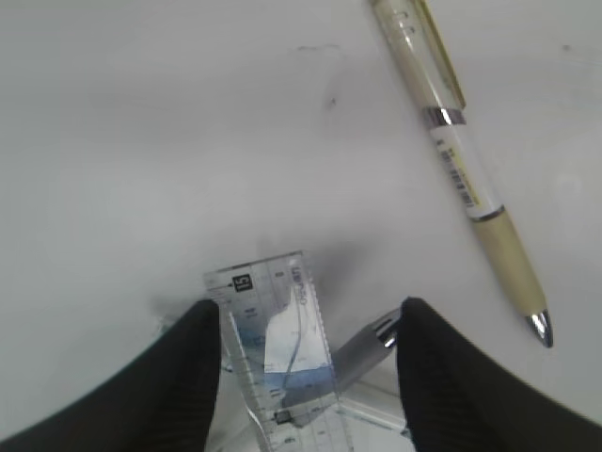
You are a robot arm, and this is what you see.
Input: distance camera point (440, 303)
A) 31 cm B) 9 cm C) 17 cm
Output: C
Input: distance from camera to point (561, 72)?
A) 22 cm B) 16 cm
Output: B
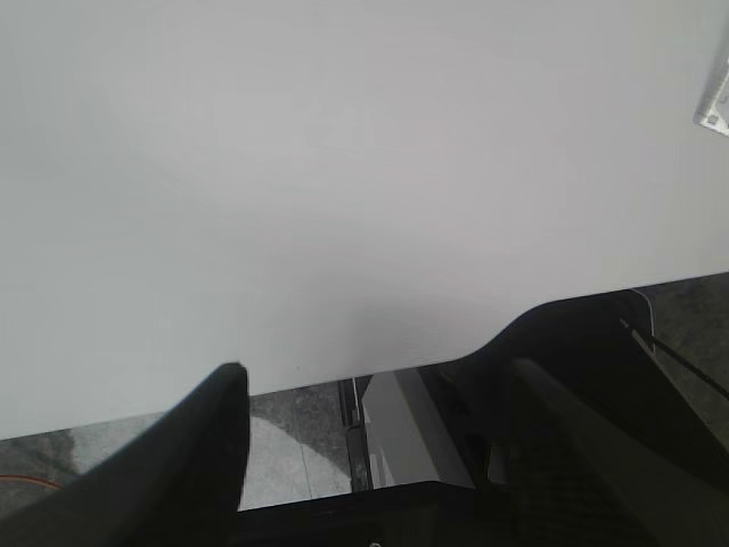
Input: distance camera point (319, 370)
A) 16 cm B) 32 cm
Output: B
Input: distance from camera to point (154, 513)?
A) 2 cm B) 4 cm C) 7 cm D) 13 cm
Output: C
